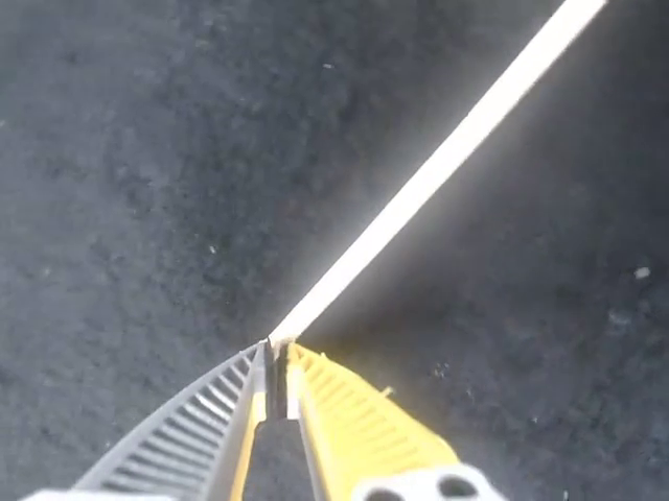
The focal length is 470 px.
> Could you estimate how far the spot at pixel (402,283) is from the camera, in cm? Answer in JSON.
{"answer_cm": 12.2}
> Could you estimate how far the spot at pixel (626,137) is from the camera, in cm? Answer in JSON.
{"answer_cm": 10.1}
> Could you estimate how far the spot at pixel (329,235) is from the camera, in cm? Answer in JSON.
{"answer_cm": 12.3}
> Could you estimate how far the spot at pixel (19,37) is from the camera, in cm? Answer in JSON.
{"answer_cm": 12.2}
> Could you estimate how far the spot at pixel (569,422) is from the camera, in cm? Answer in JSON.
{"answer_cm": 12.7}
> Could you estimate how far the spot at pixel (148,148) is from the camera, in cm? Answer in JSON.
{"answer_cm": 12.5}
